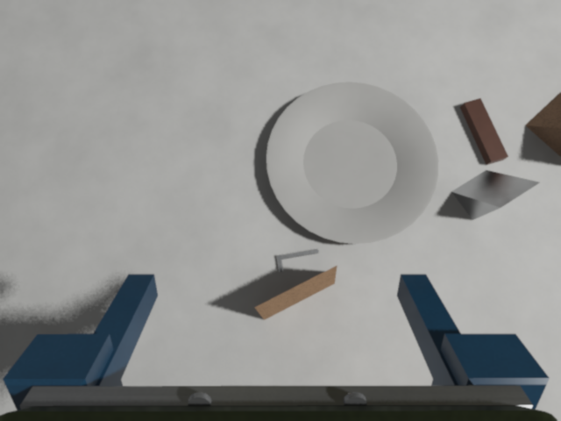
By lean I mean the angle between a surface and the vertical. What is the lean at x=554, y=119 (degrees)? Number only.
40
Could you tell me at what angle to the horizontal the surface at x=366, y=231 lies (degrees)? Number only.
15
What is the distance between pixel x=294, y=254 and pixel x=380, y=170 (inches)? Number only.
4.5
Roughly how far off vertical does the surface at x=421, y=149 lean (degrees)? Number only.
75
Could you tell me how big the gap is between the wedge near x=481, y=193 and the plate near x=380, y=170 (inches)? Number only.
1.0
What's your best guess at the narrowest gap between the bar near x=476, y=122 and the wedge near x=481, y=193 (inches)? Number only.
0.2
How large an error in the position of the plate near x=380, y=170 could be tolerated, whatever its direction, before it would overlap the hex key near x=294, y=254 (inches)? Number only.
0.6
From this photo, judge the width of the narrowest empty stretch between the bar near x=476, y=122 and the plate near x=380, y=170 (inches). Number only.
1.8
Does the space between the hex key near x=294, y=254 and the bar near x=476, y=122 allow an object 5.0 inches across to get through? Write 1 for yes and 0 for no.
1
